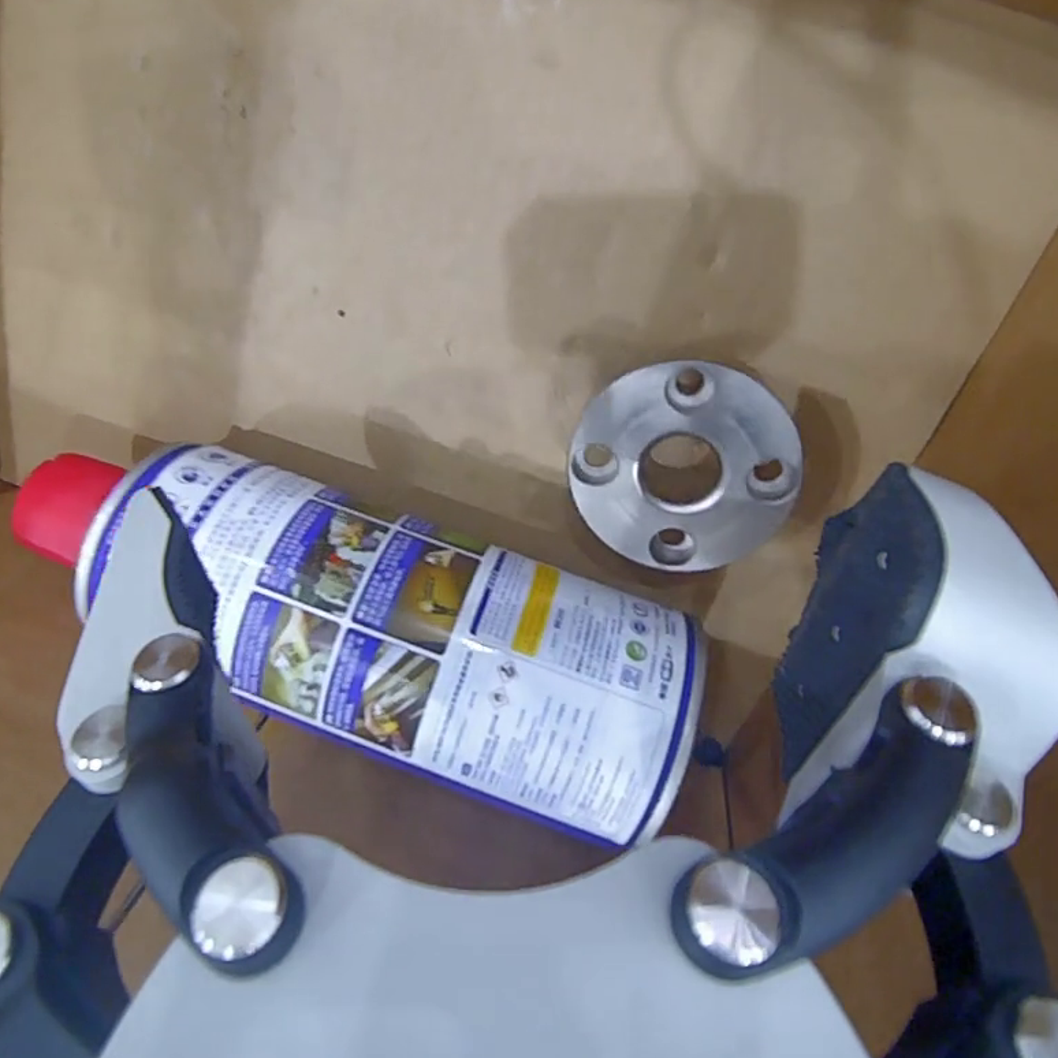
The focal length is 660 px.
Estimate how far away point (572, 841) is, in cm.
17.6
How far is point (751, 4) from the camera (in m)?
0.140
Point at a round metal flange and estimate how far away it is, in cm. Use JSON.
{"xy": [706, 513], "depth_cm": 16.4}
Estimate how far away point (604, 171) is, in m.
0.160
